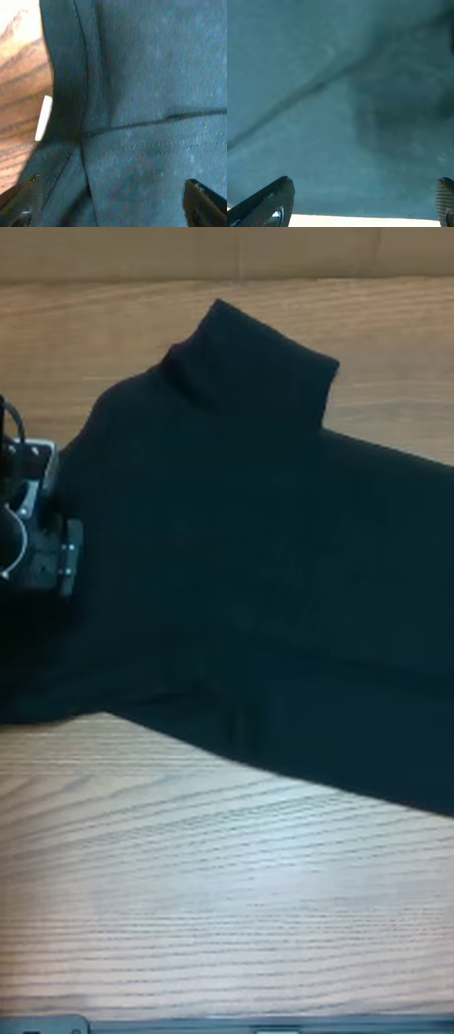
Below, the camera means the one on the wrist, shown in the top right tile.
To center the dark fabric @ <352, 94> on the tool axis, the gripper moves 0.7 centimeters left and 2.6 centimeters up.
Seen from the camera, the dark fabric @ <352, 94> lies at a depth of 13.4 centimeters.
